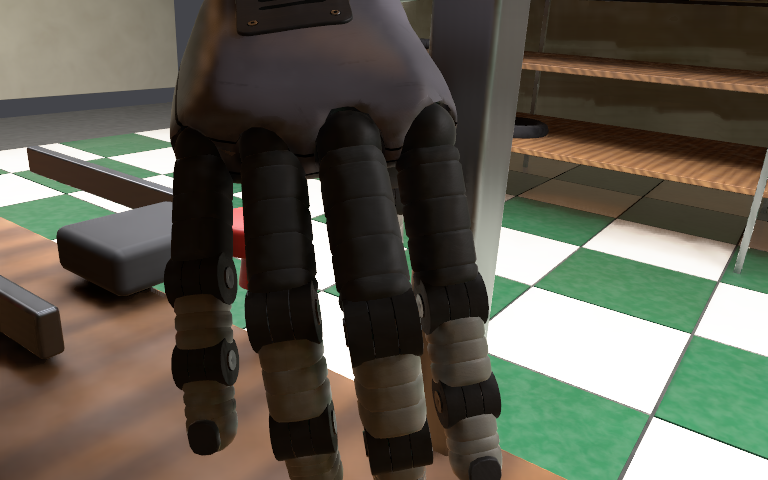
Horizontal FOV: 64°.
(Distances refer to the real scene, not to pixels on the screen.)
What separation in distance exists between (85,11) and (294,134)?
7.399 metres

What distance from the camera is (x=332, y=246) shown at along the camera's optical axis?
0.473 ft

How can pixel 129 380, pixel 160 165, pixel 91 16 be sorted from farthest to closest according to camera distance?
pixel 91 16, pixel 160 165, pixel 129 380

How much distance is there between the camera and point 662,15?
4.199 m

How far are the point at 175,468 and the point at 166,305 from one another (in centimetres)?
16.8

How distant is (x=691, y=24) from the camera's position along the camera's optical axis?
411.3 cm

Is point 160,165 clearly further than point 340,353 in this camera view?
Yes

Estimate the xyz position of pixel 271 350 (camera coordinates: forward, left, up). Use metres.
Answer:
(0.138, 0.025, -0.025)

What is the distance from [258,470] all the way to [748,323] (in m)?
2.435

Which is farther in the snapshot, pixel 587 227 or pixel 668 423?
pixel 587 227

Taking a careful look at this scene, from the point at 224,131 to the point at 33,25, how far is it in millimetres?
7132

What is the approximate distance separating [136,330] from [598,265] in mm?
2582

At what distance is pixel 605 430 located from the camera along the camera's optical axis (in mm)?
1616

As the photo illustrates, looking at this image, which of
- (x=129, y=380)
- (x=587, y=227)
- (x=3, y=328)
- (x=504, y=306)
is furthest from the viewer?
(x=587, y=227)

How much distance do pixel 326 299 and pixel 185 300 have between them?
6.959 ft

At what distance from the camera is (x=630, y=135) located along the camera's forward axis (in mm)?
3708

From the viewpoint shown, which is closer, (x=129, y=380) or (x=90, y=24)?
(x=129, y=380)

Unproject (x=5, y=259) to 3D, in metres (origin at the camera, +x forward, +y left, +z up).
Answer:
(0.483, 0.299, -0.015)

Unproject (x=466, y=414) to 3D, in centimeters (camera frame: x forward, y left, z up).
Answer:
(15.5, -2.1, -4.4)

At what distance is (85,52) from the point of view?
6.532 metres

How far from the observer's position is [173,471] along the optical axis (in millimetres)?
276

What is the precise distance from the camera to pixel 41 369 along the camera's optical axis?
1.131ft

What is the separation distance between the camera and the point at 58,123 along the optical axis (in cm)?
505.5
